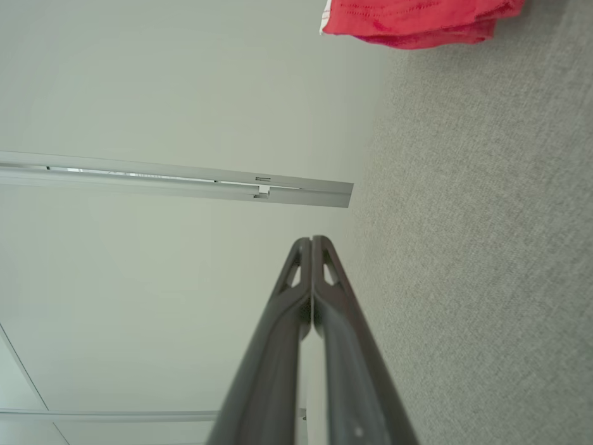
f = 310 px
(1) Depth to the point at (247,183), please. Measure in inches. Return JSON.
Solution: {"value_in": 29.9}
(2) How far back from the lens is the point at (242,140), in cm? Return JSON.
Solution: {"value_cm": 70.3}
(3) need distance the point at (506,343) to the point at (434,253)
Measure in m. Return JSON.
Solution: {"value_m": 0.075}
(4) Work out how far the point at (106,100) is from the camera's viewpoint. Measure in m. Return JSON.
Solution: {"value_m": 0.649}
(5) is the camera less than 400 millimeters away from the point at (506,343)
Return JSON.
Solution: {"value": true}
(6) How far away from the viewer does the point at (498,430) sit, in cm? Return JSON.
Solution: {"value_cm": 15.4}
